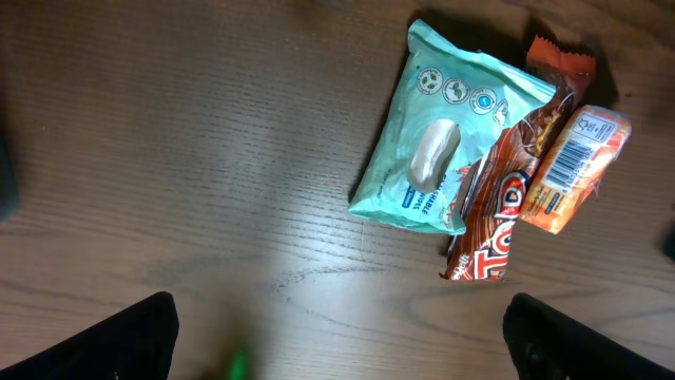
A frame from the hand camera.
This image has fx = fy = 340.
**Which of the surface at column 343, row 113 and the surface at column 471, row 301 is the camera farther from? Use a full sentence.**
Between the surface at column 343, row 113 and the surface at column 471, row 301, the one lying at greater depth is the surface at column 471, row 301.

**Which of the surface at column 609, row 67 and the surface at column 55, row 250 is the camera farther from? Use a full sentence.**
Between the surface at column 609, row 67 and the surface at column 55, row 250, the one lying at greater depth is the surface at column 55, row 250.

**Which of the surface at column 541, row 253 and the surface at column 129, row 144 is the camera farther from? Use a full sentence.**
Between the surface at column 541, row 253 and the surface at column 129, row 144, the one lying at greater depth is the surface at column 541, row 253.

